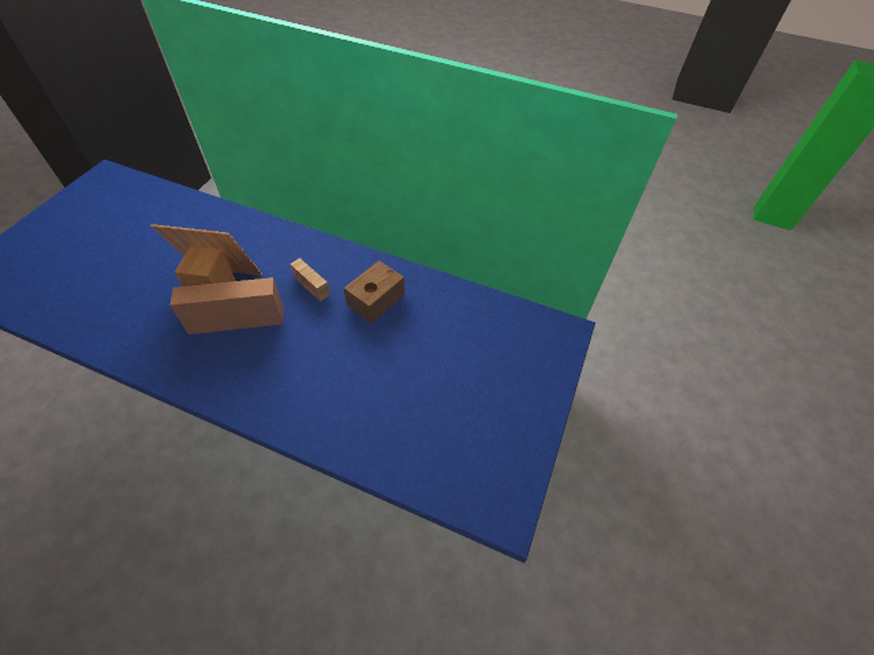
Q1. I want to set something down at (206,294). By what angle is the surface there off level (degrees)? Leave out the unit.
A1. 2

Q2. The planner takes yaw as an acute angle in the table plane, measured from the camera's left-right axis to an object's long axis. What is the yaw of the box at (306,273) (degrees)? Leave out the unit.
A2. 45

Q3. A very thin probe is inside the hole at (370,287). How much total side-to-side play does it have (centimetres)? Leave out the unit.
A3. 3.0

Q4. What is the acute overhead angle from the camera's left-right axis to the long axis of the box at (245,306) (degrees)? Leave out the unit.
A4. 9

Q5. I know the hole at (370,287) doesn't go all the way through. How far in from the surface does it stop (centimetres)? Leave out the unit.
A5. 2.3

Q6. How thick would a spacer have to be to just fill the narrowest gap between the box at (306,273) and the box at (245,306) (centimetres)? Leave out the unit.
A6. 7.2

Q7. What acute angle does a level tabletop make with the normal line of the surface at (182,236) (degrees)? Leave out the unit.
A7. 18

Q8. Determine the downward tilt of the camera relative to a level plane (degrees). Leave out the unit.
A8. 54

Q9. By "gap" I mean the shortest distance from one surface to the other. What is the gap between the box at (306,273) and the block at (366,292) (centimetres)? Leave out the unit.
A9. 5.2

